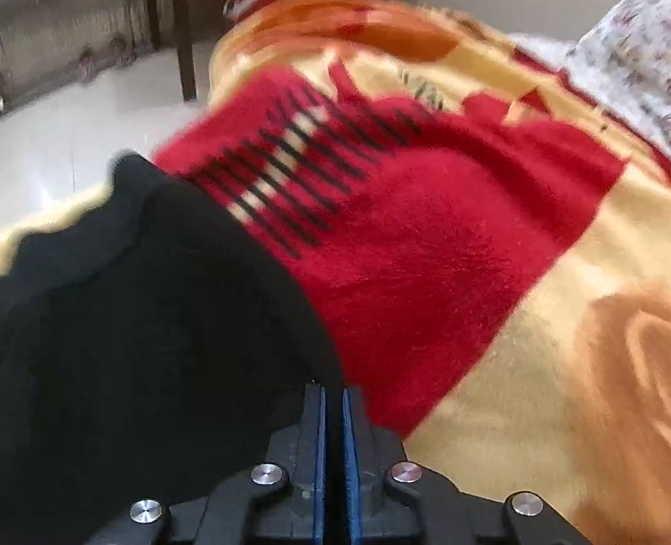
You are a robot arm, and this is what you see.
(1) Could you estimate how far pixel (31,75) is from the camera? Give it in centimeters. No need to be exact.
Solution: ~137 cm
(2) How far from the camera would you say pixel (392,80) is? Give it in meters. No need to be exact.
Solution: ~0.28 m
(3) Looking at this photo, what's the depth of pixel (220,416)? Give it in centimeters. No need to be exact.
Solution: ~13 cm
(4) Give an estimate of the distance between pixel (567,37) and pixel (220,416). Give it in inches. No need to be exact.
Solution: ~46 in
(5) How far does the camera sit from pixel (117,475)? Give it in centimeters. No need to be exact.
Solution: ~11 cm
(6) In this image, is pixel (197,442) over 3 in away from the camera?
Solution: Yep
